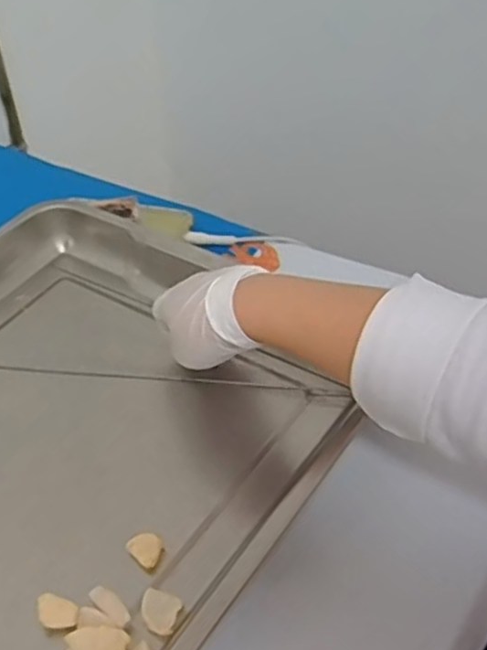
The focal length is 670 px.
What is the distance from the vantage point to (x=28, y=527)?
0.449 metres

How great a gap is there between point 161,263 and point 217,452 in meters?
0.192

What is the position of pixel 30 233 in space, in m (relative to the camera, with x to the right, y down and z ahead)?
(-0.214, -0.091, 0.665)

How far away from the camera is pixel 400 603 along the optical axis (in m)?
0.408

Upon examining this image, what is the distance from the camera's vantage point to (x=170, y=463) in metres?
0.492

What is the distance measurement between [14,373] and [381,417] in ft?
1.016

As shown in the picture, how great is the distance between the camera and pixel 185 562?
430 millimetres

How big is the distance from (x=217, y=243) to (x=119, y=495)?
300mm

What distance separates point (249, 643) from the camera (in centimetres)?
37.5

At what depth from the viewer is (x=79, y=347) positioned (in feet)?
1.914

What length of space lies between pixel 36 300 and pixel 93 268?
65 millimetres

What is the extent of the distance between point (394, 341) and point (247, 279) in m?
0.105

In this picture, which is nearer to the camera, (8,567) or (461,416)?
(461,416)

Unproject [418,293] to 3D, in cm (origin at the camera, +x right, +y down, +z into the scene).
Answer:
(9.8, -1.7, 40.0)

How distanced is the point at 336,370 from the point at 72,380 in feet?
0.782

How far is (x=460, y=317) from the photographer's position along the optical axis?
0.389 m

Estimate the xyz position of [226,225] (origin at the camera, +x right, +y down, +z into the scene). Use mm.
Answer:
(-20, -102, 719)

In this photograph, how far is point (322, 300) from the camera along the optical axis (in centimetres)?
41.8

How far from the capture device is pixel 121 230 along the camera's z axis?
63.6 cm
